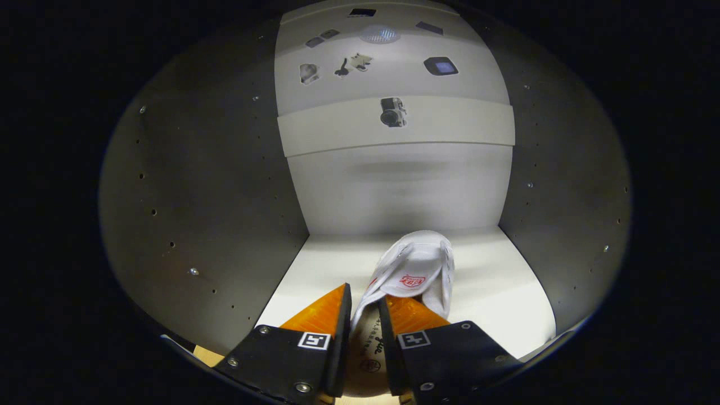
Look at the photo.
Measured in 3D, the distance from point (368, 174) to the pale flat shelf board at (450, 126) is 13.7 cm.
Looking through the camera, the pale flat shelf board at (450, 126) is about 20.1 cm away.
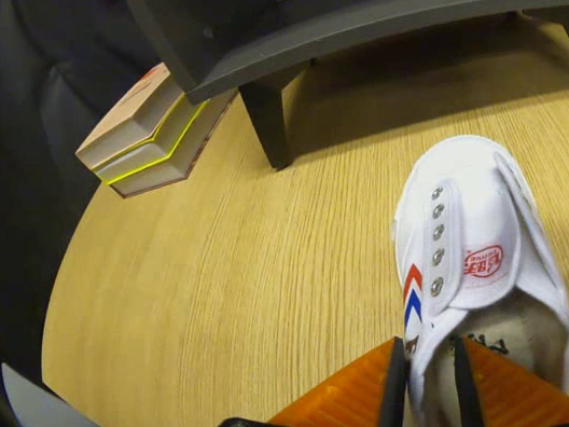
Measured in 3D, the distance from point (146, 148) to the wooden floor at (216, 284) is 22.4 cm.
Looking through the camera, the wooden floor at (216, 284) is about 29.8 cm away.
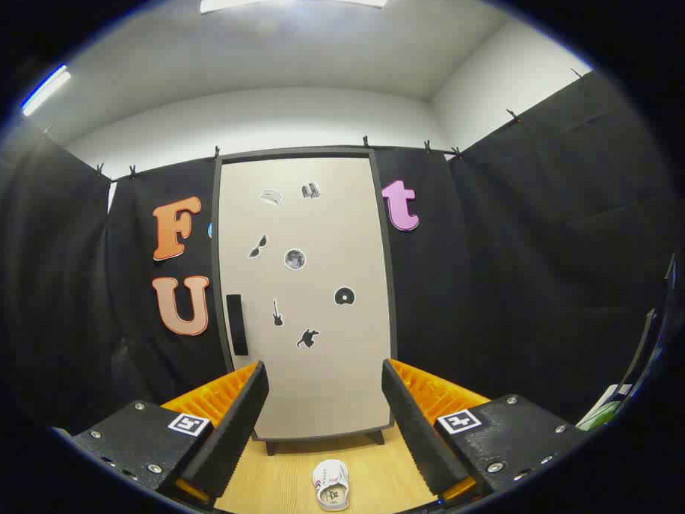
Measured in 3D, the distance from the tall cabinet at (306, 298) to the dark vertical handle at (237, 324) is 15.1 cm.
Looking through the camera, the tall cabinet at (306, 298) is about 47.7 cm away.
